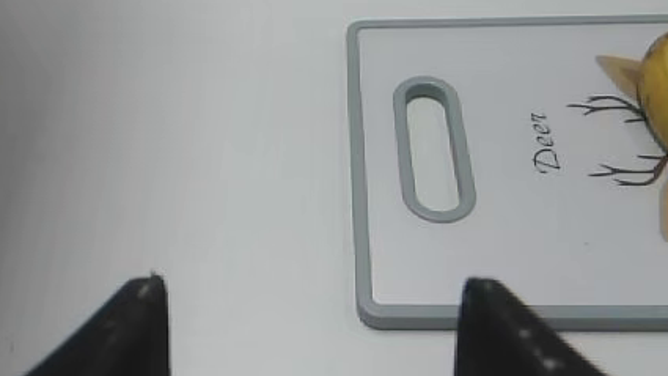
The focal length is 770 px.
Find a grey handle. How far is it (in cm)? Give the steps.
Position in the image: (423, 87)
Edges: (398, 154), (466, 145)
Size in pixels = √((466 - 398)² + (154 - 145)²) = 69 px
Real size ≈ 4.1 cm
Depth = focal length · real size / size in pixels = 770 · 4.1 / 69 = 45.8 cm
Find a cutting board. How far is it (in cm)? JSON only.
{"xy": [566, 205], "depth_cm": 42.4}
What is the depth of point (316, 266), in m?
0.410
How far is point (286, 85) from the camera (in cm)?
50.4
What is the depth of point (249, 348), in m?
0.381
